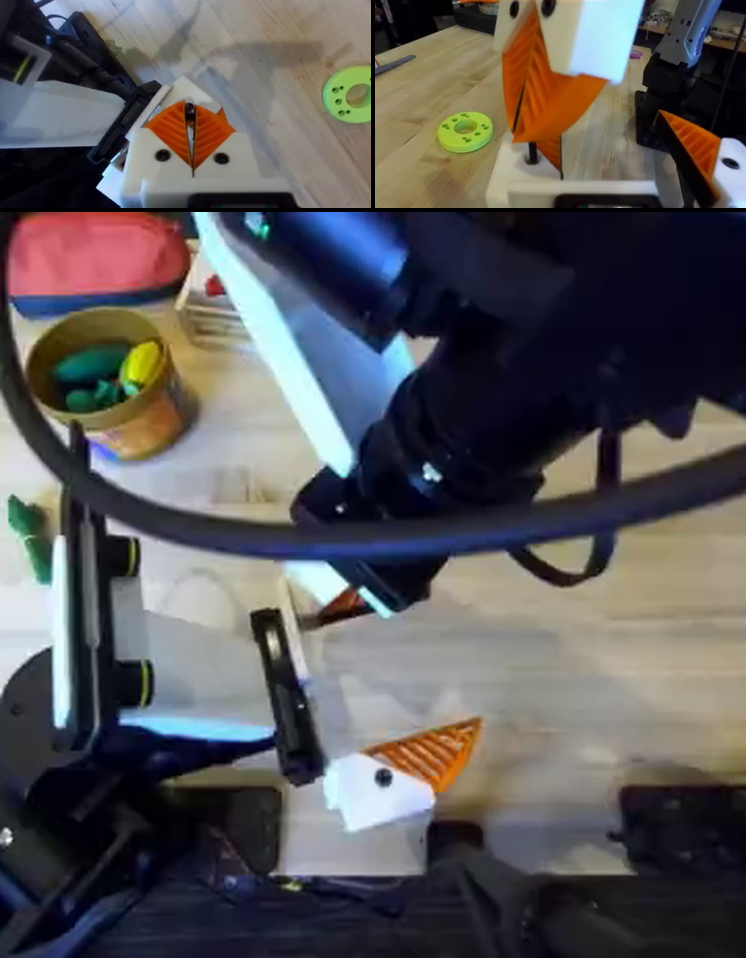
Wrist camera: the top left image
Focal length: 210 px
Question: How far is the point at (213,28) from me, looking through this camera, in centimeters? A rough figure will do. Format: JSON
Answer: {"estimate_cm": 36}

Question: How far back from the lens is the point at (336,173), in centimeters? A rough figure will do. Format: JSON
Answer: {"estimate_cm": 37}

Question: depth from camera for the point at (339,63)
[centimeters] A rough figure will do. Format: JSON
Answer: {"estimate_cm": 33}

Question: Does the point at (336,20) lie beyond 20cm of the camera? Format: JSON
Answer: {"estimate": true}

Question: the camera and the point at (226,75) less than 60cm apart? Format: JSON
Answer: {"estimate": true}

